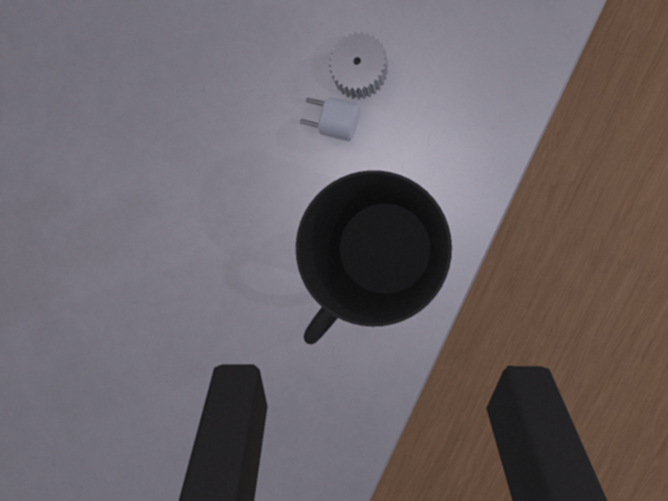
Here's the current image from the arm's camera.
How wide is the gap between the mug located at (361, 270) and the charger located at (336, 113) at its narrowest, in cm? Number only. 5.6
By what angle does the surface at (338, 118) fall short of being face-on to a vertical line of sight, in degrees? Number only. 1
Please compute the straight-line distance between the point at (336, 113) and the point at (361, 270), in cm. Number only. 13.3
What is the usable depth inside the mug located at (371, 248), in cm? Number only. 11.5
